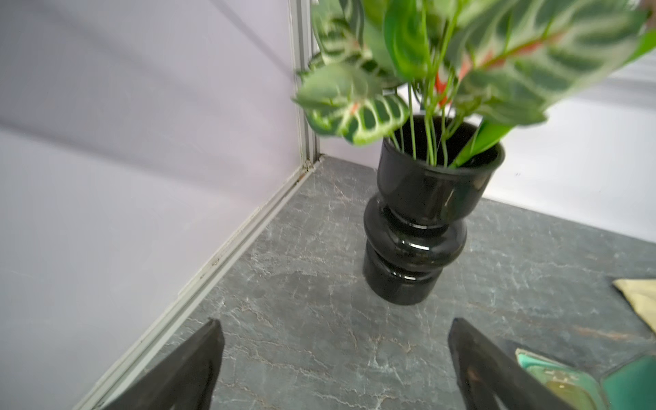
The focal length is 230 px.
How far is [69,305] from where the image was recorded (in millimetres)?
216

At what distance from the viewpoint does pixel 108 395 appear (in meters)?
0.229

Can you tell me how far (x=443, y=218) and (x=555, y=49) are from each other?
0.387 ft

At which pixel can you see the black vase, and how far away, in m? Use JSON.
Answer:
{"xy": [415, 227], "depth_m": 0.210}

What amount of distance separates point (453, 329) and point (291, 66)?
17.50 inches

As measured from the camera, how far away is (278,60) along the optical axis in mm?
384

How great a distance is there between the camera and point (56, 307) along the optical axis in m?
0.208

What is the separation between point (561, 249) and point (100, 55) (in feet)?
1.887

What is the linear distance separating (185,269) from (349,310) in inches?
9.15

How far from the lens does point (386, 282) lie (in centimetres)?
25.7

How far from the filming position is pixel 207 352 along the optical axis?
3.55 inches

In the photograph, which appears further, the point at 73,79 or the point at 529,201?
the point at 529,201

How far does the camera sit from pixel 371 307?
0.892 ft

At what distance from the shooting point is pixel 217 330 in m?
0.098

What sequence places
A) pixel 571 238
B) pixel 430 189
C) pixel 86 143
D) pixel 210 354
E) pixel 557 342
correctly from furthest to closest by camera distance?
pixel 571 238 → pixel 557 342 → pixel 86 143 → pixel 430 189 → pixel 210 354

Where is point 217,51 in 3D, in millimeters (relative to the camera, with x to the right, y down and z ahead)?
(-141, -176, 286)

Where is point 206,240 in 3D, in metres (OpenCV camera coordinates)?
(-0.183, 0.054, 0.341)

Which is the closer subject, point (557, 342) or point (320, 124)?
point (320, 124)
